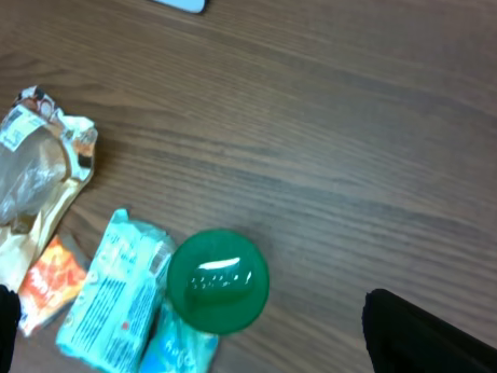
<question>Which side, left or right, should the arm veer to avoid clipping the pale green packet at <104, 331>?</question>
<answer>Right</answer>
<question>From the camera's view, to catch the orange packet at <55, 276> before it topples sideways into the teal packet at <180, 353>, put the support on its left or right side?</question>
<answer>Right</answer>
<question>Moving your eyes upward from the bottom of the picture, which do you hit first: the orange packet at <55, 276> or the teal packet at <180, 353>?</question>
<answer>The teal packet</answer>
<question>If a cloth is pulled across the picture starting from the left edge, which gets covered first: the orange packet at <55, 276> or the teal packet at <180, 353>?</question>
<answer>The orange packet</answer>
